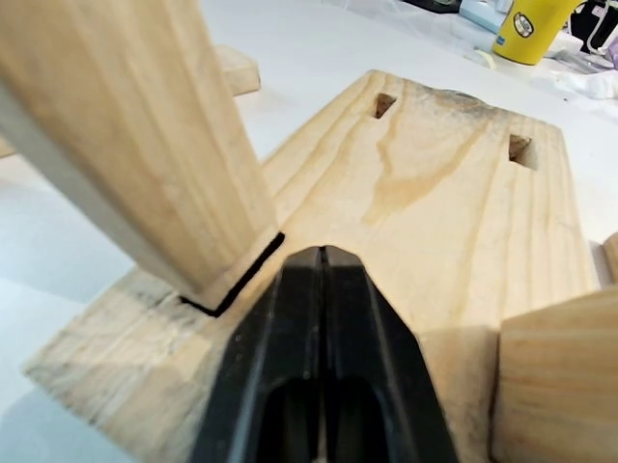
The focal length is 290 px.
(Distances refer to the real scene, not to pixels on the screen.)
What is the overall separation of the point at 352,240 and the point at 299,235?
20 millimetres

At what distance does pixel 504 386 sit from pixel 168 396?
86mm

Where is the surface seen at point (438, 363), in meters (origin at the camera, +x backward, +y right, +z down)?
(-0.085, 0.036, 0.034)

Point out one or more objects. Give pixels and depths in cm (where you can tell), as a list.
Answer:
- leg (126,125)
- slotted seat board (435,193): 12.7 cm

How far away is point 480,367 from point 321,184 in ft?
0.282

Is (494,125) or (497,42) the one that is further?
(497,42)

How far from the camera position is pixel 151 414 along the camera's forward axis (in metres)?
0.068

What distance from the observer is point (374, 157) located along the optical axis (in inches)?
5.43

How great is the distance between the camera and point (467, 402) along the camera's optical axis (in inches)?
3.06

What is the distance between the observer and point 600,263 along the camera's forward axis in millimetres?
152

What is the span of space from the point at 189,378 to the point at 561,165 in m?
0.197

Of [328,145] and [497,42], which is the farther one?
[497,42]

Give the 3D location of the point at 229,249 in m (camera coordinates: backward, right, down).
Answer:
(-0.079, -0.023, 0.001)

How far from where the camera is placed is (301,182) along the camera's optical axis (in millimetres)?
124

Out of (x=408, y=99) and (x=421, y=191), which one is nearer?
(x=421, y=191)

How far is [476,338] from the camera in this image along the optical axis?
91mm

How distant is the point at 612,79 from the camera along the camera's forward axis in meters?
0.368

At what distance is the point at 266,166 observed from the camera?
124mm
